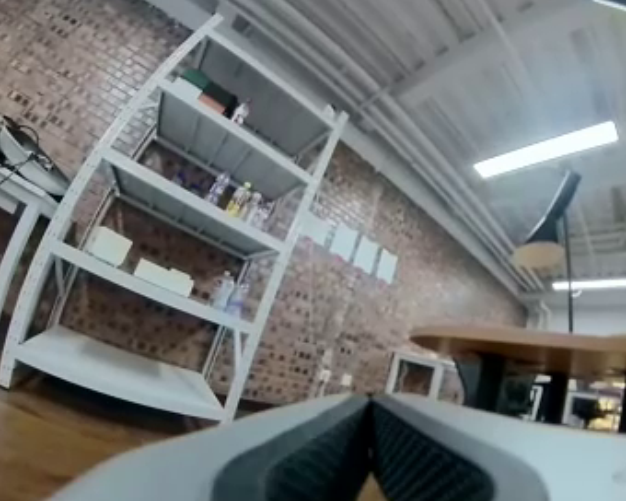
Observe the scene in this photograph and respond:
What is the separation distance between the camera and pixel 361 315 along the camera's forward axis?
2.330 meters

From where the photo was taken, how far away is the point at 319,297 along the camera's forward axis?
2138 mm

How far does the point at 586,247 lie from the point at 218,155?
16.465 ft

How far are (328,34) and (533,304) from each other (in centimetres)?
565.4

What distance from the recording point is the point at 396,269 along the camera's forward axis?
2624 mm

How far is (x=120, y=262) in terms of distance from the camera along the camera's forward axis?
1092 millimetres

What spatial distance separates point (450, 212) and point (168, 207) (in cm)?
315.3

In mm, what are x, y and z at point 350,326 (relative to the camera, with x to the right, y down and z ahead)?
(310, 644, 2259)

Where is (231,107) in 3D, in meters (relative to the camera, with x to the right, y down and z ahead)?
(-0.439, -0.743, 1.364)

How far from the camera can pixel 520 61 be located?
4.652 ft

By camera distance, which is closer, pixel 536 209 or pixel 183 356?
pixel 183 356

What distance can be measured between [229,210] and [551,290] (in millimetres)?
5643

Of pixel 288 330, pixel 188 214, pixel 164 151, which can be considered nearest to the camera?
pixel 188 214

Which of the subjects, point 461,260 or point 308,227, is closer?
point 308,227

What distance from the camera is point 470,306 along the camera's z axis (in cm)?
331.4

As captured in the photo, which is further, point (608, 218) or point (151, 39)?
point (608, 218)

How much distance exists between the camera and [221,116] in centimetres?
124.5

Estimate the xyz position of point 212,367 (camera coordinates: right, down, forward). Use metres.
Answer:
(-0.638, 0.722, 1.633)

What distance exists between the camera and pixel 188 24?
1.786 m

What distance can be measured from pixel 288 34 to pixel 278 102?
2.727 ft

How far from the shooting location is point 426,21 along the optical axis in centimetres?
172.2

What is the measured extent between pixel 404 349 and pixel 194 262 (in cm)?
205.9

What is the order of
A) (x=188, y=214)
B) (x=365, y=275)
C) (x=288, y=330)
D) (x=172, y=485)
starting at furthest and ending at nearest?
(x=365, y=275) → (x=288, y=330) → (x=188, y=214) → (x=172, y=485)
